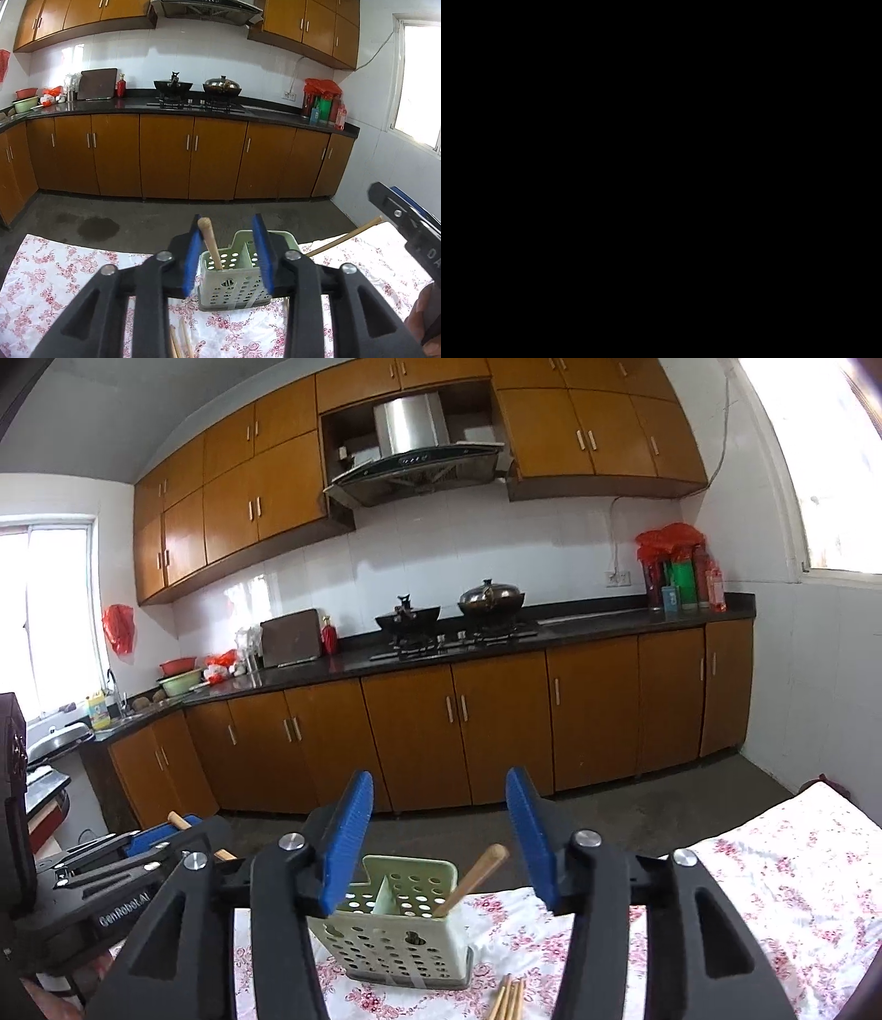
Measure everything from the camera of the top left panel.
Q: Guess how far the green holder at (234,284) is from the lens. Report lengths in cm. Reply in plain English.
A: The distance between the lens and the green holder at (234,284) is 20.6cm.
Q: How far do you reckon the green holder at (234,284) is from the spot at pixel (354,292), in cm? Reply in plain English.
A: The real-world distance between the green holder at (234,284) and the spot at pixel (354,292) is approximately 17.8cm.
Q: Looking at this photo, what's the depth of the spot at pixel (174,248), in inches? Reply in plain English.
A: The spot at pixel (174,248) has a depth from the camera of 3.6in.
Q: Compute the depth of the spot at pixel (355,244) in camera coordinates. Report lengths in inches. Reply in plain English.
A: The camera is separated from the spot at pixel (355,244) by 16.0in.
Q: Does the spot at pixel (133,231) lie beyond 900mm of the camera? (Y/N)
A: Y
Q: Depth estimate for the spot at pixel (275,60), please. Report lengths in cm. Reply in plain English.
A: Looking through the camera, the spot at pixel (275,60) is about 149.1cm away.
